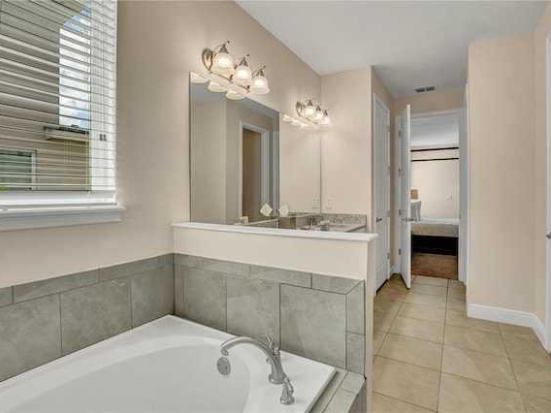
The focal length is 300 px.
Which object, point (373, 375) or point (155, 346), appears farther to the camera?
point (373, 375)

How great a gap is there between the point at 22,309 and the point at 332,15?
2658 mm

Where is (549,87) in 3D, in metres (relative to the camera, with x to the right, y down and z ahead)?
(2.03, -0.88, 2.16)

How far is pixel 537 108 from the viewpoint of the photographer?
2.42 m

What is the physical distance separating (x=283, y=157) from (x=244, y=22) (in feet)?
3.71

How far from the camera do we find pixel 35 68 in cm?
123

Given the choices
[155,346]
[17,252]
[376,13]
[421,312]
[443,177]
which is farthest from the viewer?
[443,177]

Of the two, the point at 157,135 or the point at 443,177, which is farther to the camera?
the point at 443,177

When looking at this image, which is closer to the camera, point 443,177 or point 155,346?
point 155,346

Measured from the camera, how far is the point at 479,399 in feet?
5.45

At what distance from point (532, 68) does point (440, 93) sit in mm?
1522

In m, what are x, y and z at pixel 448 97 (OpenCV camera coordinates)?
(2.33, -1.47, 3.95)

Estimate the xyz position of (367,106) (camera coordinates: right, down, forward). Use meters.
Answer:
(1.01, -1.11, 3.26)

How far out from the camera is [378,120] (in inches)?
143

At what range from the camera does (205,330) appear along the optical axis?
5.17 feet

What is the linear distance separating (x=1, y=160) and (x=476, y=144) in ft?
11.0

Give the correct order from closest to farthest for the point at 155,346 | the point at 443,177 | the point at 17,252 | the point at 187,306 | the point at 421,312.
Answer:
the point at 17,252 → the point at 155,346 → the point at 187,306 → the point at 421,312 → the point at 443,177

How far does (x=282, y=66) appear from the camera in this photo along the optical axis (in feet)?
9.10

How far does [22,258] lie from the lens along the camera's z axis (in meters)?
1.19

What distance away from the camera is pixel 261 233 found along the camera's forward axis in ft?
4.91

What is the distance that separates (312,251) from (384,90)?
10.8ft

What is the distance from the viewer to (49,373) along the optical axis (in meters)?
1.21

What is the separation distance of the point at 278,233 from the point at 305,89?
2227mm
